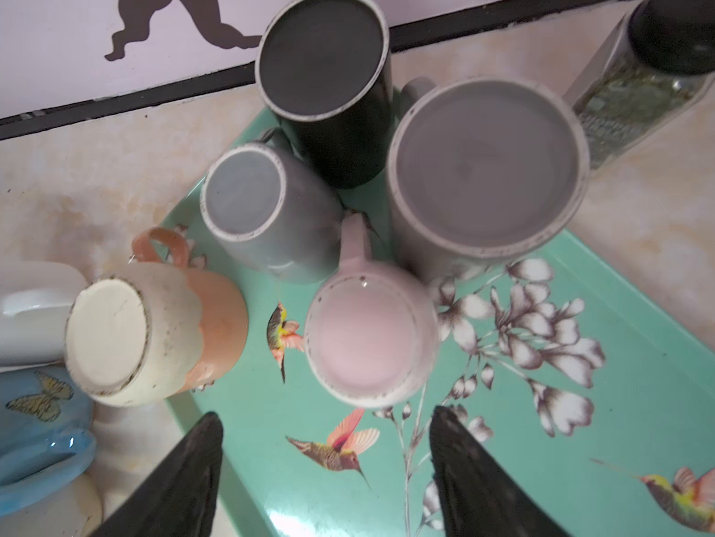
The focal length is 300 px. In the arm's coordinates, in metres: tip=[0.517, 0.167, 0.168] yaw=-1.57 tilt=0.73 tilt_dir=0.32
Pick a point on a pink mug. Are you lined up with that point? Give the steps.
Pink mug: pixel (371, 338)
Going straight down, the gripper lands at: (346, 396)
Gap right in the picture: about 0.011 m
Gap up in the picture: about 0.023 m
Picture right, in the arm's axes = (cos(yaw), sin(yaw)) = (cos(-1.57), sin(-1.57)) = (0.001, -1.000)
Picture up, in the arm's axes = (-sin(yaw), cos(yaw)) = (1.000, 0.001)
Move = gap right * picture right + gap up * picture up = 0.011 * (0.001, -1.000) + 0.023 * (1.000, 0.001) = (0.023, -0.011) m
Target = tip + move = (0.517, 0.167) + (0.023, -0.011) = (0.540, 0.156) m
Length of the move = sqrt(0.023^2 + (-0.011)^2) = 0.025 m
Lined up (within 0.02 m)? 0.025 >= 0.02, so no
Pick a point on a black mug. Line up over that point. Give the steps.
Black mug: pixel (323, 66)
Going straight down, the gripper lands at: (346, 396)
Gap right in the picture: about -0.010 m
Gap up in the picture: about 0.161 m
Picture right, in the arm's axes = (cos(yaw), sin(yaw)) = (cos(-1.57), sin(-1.57)) = (0.001, -1.000)
Picture up, in the arm's axes = (-sin(yaw), cos(yaw)) = (1.000, 0.001)
Move = gap right * picture right + gap up * picture up = -0.010 * (0.001, -1.000) + 0.161 * (1.000, 0.001) = (0.161, 0.010) m
Target = tip + move = (0.517, 0.167) + (0.161, 0.010) = (0.678, 0.177) m
Length of the move = sqrt(0.161^2 + 0.010^2) = 0.161 m
Lined up before moving (within 0.02 m)? 0.161 >= 0.02, so no
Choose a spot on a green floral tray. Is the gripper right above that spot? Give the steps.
Green floral tray: pixel (585, 386)
Going straight down, the gripper lands at: (346, 396)
Gap right in the picture: about 0.135 m
Gap up in the picture: about -0.008 m (measured in the arm's xy plane; from this camera angle, the point appears above the landing spot)
Picture right, in the arm's axes = (cos(yaw), sin(yaw)) = (cos(-1.57), sin(-1.57)) = (0.001, -1.000)
Picture up, in the arm's axes = (-sin(yaw), cos(yaw)) = (1.000, 0.001)
Move = gap right * picture right + gap up * picture up = 0.135 * (0.001, -1.000) + (-0.008) * (1.000, 0.001) = (-0.008, -0.135) m
Target = tip + move = (0.517, 0.167) + (-0.008, -0.135) = (0.509, 0.032) m
Length of the move = sqrt((-0.008)^2 + (-0.135)^2) = 0.135 m
Lined up (within 0.02 m)? 0.135 >= 0.02, so no
